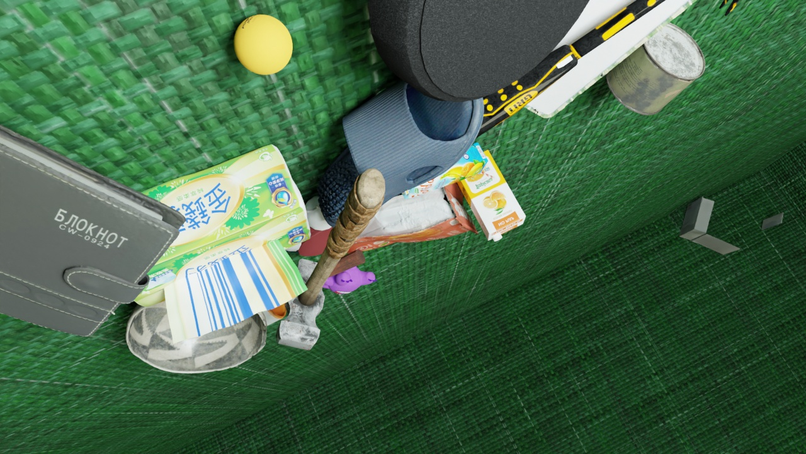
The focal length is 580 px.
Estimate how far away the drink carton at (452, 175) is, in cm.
79.1
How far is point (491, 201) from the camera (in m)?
0.836
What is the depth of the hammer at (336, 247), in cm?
62.8
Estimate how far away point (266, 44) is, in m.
0.385
